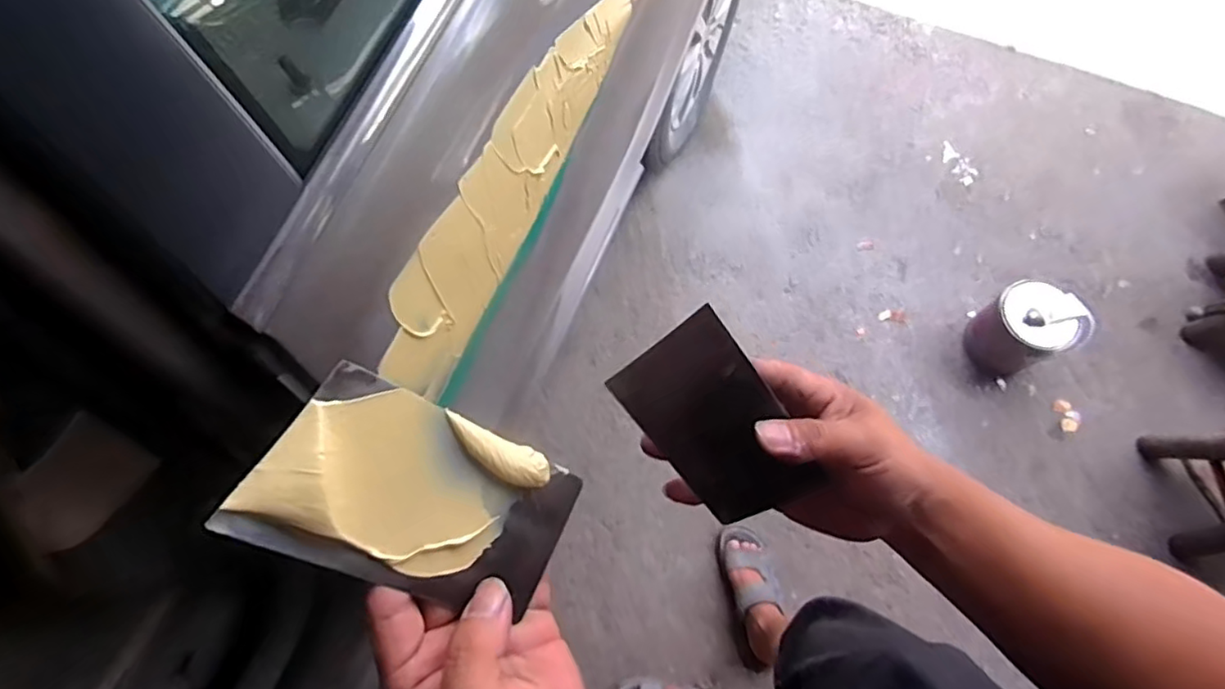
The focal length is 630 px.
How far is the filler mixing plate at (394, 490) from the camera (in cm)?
26.5
